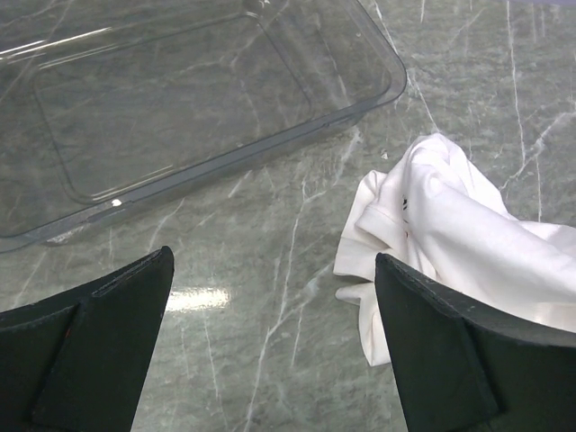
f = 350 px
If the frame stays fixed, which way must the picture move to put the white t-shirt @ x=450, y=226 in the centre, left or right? left
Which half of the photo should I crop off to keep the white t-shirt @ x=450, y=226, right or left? left
